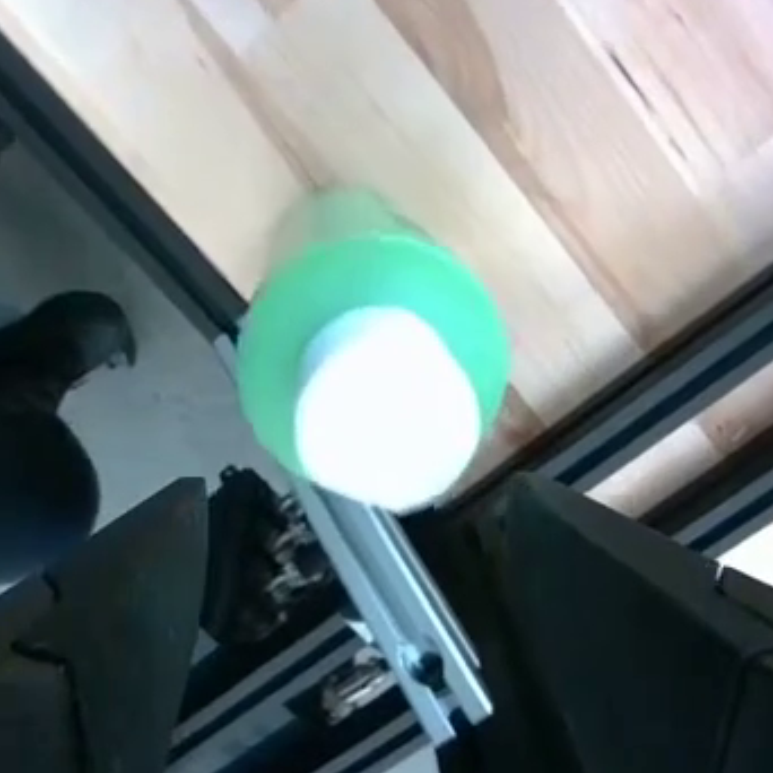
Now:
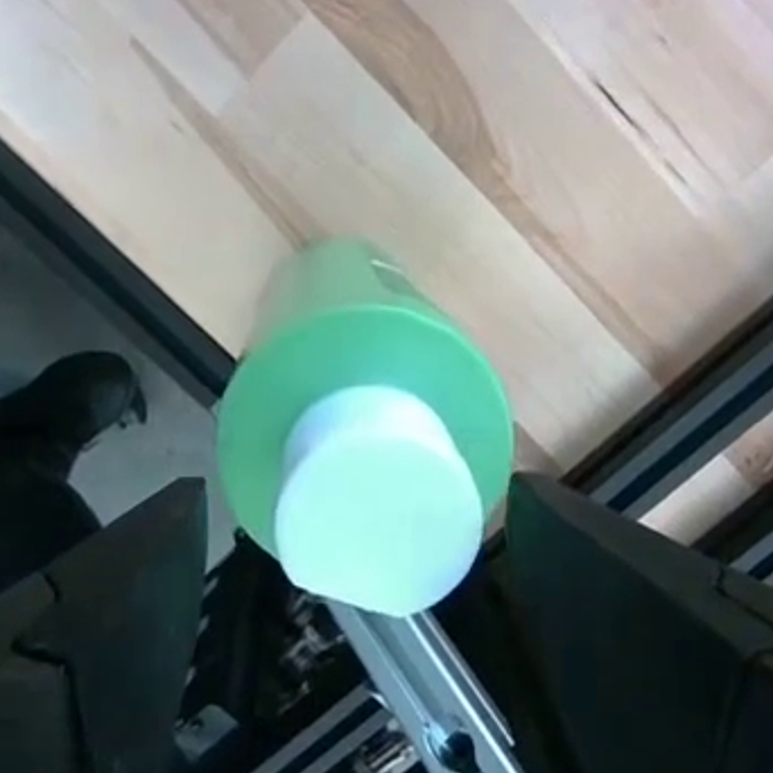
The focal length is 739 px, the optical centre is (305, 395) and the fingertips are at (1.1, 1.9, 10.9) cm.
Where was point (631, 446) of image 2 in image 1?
[610, 406]
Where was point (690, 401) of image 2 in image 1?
[668, 368]
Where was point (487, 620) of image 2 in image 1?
[465, 561]
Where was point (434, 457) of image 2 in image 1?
[441, 373]
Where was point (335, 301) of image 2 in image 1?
[357, 234]
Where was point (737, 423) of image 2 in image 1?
[709, 393]
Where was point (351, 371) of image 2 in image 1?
[368, 298]
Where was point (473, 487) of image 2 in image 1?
[475, 405]
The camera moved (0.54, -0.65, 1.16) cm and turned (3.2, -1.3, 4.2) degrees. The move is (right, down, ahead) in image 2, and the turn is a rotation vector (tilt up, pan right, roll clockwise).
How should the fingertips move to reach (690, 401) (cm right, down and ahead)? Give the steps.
Match in image 1: (668, 368)
Lens distortion: small
Without the rotation = (668, 368) rotated by (-3.2, 1.3, -4.2) degrees = (687, 382)
Shift in y = 382 - 401 = -19 px
Pixels from centre = 382 - 395 = -13 px
Depth = (focal length * move down - pixels from centre * move ahead) / shift = (739 * (-0.65) - (-13) * 1.16) / (-19) = (-480.35 - (-15.08)) / (-19) = -465.27 / (-19) = 24.5 cm
Right of the camera = (x - centre x) * depth / focal length = (690 - 305) * 24.5 / 739 = 12.8 cm
Down from the camera = (y - centre y) * depth / focal length = (401 - 395) * 24.5 / 739 = 0.2 cm
Offset = (right, down, depth) - fingertips = (12.8, 0.2, 24.5) - (1.1, 1.9, 10.9) = (11.7, -1.7, 13.6) cm
If I closed now, would that point be between the fingertips? no
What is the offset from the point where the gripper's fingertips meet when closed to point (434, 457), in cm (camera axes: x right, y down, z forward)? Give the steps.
Match in image 1: (441, 373)
Lens distortion: small
Without the rotation = (441, 373) rotated by (-3.2, 1.3, -4.2) degrees = (458, 404)
Shift in y = 404 - 457 = -53 px
Pixels from centre = 404 - 395 = 9 px
Depth = (focal length * move down - pixels from centre * move ahead) / shift = (739 * (-0.65) - 9 * 1.16) / (-53) = (-480.35 - 10.44) / (-53) = -490.79 / (-53) = 9.3 cm
Right of the camera = (x - centre x) * depth / focal length = (434 - 305) * 9.3 / 739 = 1.6 cm
Down from the camera = (y - centre y) * depth / focal length = (457 - 395) * 9.3 / 739 = 0.8 cm
Offset = (right, down, depth) - fingertips = (1.6, 0.8, 9.3) - (1.1, 1.9, 10.9) = (0.5, -1.1, -1.6) cm
If I closed now, would that point be between the fingertips? maybe
